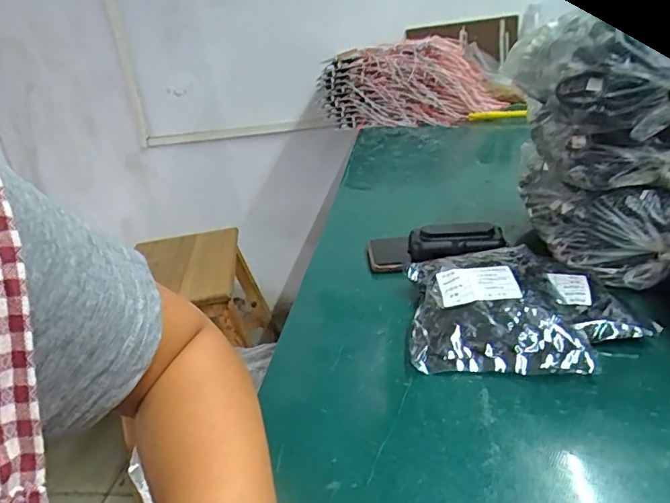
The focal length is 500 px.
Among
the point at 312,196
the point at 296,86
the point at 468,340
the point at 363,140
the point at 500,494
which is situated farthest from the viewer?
the point at 312,196

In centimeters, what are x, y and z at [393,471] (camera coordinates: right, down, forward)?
(3.9, 14.5, 33.4)

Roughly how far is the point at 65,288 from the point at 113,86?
1501 millimetres

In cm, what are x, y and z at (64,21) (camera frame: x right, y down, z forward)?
(-78.6, -67.0, 147.0)

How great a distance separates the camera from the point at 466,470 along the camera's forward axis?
0.329m

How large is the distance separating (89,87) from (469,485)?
162.8cm

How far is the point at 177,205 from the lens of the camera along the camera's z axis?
66.27 inches

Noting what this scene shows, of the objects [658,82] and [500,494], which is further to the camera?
[658,82]

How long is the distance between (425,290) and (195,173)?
1279mm

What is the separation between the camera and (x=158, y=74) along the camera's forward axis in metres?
1.511

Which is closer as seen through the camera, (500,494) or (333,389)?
(500,494)

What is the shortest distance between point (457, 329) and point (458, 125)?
32.54 inches

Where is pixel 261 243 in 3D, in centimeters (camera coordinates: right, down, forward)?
(-24.7, -2.6, 168.5)

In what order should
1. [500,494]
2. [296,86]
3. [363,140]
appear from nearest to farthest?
1. [500,494]
2. [363,140]
3. [296,86]

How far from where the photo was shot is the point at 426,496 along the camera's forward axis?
1.034 feet

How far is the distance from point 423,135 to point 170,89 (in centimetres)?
85.2

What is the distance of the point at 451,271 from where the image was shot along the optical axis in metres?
0.490

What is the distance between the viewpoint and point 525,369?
40.7 centimetres

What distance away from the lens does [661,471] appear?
1.038 feet

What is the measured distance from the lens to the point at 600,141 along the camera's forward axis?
0.464 meters

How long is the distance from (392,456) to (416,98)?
0.969 m

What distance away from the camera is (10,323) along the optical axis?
0.594 ft

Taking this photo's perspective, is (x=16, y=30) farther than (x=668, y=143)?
Yes
